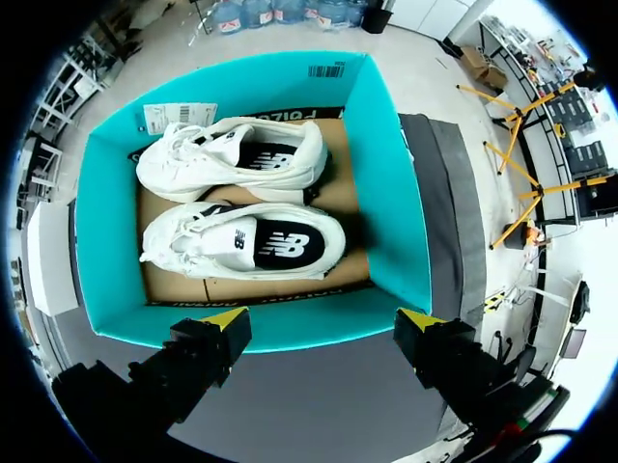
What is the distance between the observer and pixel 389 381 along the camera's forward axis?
30.9 centimetres

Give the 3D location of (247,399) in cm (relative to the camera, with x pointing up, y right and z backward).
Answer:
(-31.2, -14.6, -27.6)

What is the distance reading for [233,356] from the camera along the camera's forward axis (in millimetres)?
78

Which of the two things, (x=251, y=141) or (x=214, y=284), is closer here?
(x=251, y=141)

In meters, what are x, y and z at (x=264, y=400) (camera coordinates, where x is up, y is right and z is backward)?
(-0.310, -0.113, -0.280)

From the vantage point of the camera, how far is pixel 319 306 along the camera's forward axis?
224 millimetres

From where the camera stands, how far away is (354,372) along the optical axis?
0.989 feet

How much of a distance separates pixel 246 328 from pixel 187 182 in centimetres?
18.1

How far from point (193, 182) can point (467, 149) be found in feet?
5.92

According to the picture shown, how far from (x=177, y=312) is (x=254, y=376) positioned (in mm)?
175

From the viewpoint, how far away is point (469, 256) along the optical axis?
0.33 m

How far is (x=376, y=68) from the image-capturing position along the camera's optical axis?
151 millimetres

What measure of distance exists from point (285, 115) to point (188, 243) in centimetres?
22.7

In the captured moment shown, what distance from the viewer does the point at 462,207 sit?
1.091 feet

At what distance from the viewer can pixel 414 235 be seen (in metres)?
0.17

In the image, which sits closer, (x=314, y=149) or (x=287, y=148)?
(x=314, y=149)
